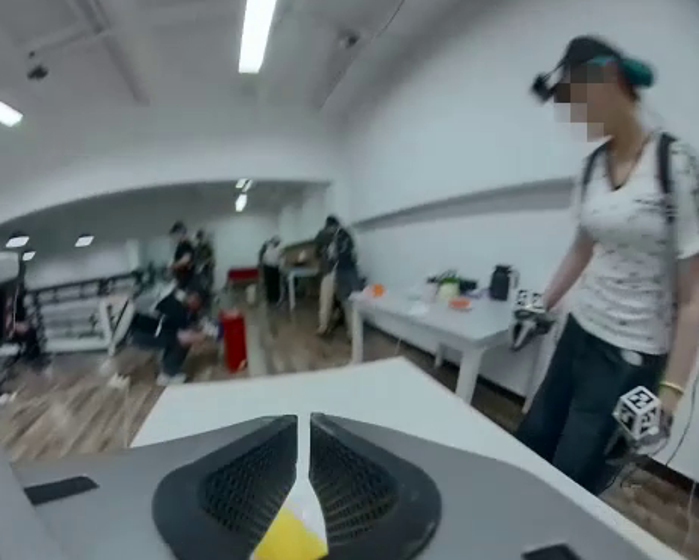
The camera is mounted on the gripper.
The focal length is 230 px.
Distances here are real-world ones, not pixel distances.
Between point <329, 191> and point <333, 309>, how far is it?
A string stretched from point <333, 309> to point <329, 191> would measure 6.3 feet.

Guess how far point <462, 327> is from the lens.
Point <462, 327> sits 3.0 feet from the camera.

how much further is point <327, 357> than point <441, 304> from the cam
Point <327, 357> is more remote from the camera than point <441, 304> by 3.2 feet.

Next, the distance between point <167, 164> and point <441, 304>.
The segment joining point <167, 164> and point <441, 304> has a length of 11.9 feet.

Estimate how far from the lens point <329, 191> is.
Seen from the camera, point <329, 191> lies at a depth of 11.8 feet.

